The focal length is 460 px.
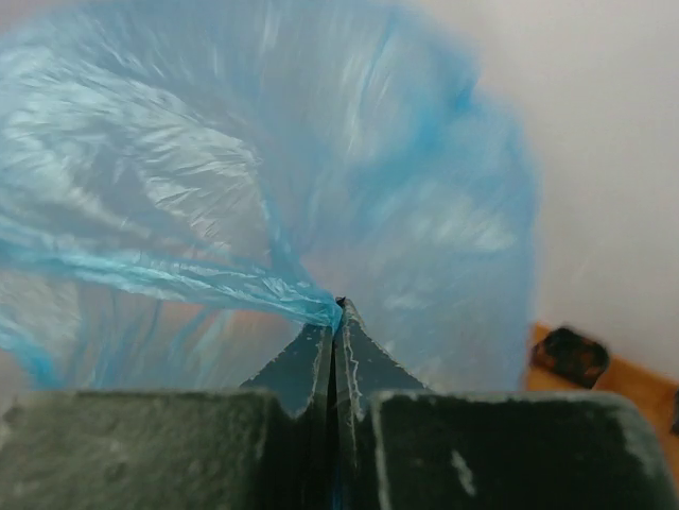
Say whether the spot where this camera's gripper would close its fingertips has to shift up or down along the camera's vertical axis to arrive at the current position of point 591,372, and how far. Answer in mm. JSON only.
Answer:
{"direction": "down", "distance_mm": 132}

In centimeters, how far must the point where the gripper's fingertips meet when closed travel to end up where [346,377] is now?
6.5

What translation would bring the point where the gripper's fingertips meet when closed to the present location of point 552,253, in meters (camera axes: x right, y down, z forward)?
(0.313, -0.020, 0.520)

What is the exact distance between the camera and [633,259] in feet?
1.93

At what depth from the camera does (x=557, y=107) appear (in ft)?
1.91

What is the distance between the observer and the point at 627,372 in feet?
2.02

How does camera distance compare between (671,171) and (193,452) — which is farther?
(671,171)

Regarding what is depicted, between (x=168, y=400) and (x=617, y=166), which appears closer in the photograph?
(x=168, y=400)

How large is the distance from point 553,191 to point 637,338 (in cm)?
23.3

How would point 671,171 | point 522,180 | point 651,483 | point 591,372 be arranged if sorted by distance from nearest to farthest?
point 651,483 → point 671,171 → point 591,372 → point 522,180

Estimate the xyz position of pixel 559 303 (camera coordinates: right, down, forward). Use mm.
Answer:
(333, 73, 692)

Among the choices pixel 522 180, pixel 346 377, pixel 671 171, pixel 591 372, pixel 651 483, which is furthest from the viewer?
pixel 522 180

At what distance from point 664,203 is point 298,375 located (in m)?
0.61

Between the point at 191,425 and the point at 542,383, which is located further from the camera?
the point at 542,383

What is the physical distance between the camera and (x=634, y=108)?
52.2cm

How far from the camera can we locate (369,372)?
0.280 ft

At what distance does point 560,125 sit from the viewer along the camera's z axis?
1.930 feet

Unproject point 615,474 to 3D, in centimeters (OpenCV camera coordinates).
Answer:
(1.8, 1.4, 3.0)

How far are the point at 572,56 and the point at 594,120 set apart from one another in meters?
0.08

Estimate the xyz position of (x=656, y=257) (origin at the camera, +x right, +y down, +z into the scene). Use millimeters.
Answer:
(396, 3, 569)

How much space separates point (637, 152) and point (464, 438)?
2.056ft

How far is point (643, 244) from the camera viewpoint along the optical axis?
0.57 m

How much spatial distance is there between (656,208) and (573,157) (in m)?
0.11

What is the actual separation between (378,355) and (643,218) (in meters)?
0.60

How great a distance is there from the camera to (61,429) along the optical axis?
0.03 meters

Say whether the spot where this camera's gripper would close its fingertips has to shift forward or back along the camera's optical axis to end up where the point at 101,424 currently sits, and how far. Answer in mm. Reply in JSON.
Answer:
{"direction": "back", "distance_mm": 117}

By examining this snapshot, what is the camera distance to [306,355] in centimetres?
9.5
